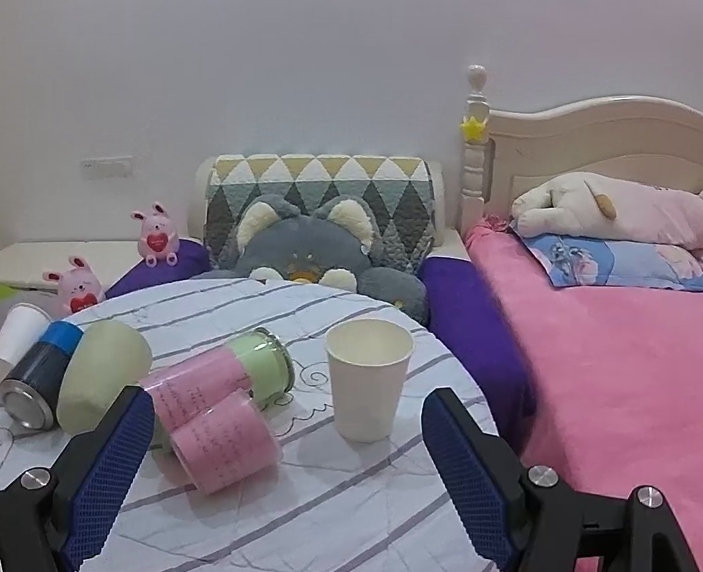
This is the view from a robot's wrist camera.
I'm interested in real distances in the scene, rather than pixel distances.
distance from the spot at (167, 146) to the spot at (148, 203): 23 cm
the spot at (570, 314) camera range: 82 cm
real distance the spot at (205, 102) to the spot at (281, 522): 128 cm
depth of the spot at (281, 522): 26 cm
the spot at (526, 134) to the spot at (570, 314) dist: 63 cm
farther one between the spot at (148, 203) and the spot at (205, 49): The spot at (148, 203)
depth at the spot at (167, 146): 127 cm
